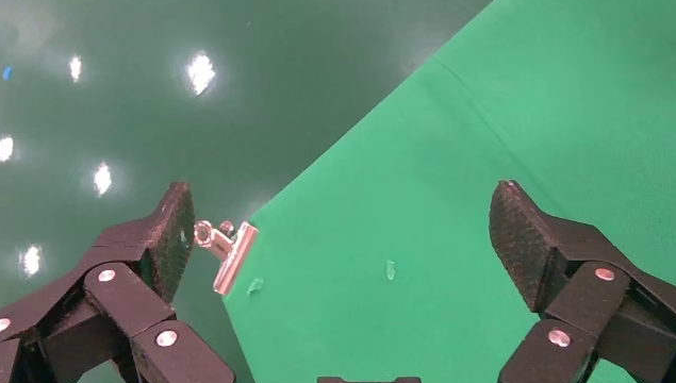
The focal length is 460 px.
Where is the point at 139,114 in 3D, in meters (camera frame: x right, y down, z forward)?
(-0.240, -0.093, 0.544)

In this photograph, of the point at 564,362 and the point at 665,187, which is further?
the point at 665,187

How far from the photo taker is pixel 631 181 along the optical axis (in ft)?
0.937

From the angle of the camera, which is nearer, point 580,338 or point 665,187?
point 580,338

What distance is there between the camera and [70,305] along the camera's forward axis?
0.100m

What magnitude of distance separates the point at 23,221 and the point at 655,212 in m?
0.771

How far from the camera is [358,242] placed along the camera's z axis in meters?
0.380

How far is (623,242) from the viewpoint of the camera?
11.26 inches

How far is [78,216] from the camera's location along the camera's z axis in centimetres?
59.8

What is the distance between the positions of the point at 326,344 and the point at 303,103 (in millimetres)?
210

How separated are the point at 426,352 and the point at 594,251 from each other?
24.9 centimetres

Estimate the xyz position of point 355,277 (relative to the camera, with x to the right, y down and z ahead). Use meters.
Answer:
(0.013, 0.069, 0.379)

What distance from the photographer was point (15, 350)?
8.1cm

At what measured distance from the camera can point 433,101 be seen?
0.354 meters

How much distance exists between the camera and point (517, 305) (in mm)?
315

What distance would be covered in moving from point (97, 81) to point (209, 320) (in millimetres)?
364

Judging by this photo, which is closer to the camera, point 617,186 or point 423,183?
point 617,186

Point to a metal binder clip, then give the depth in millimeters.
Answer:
(229, 251), 453 millimeters
